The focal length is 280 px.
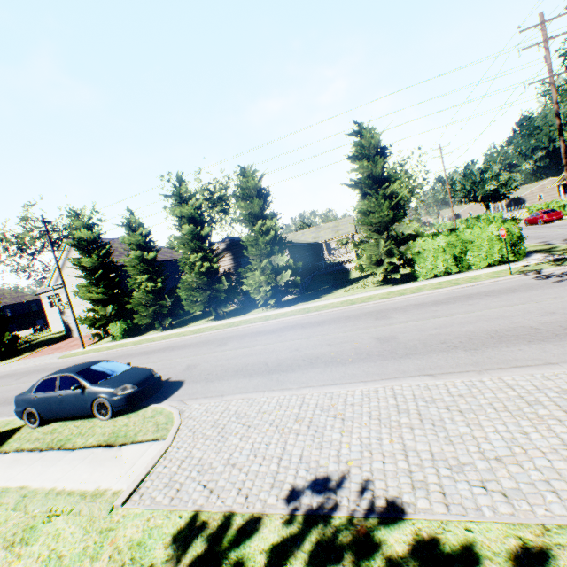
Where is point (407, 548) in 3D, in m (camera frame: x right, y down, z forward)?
(1.40, 3.00, 3.20)

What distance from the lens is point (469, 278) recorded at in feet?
49.4

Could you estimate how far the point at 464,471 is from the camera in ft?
12.9

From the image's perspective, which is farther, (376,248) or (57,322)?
(57,322)

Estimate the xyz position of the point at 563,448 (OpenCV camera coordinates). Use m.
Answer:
(3.85, 2.27, 3.89)

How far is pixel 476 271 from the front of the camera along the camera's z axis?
1641 cm

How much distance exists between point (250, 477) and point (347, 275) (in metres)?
27.0

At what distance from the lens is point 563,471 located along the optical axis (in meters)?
3.60

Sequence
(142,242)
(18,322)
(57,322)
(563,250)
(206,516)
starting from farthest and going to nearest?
(18,322)
(57,322)
(142,242)
(563,250)
(206,516)

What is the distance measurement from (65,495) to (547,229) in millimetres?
38261

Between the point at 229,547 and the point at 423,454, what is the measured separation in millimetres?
3055

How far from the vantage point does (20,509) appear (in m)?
5.55

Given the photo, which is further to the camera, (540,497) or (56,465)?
(56,465)

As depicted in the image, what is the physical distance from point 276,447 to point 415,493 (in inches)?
98.6

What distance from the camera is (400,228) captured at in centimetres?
1795

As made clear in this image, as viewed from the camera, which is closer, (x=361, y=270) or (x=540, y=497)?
(x=540, y=497)

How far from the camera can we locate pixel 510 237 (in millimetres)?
16297

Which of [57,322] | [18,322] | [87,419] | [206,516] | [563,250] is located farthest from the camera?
[18,322]

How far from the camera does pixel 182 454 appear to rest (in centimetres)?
595

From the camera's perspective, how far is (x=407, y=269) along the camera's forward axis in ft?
80.5

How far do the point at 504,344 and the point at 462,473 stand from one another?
472 cm

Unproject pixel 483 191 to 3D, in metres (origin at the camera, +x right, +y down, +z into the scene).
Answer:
(39.22, -18.00, 55.66)

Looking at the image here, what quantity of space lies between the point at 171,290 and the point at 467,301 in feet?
74.9
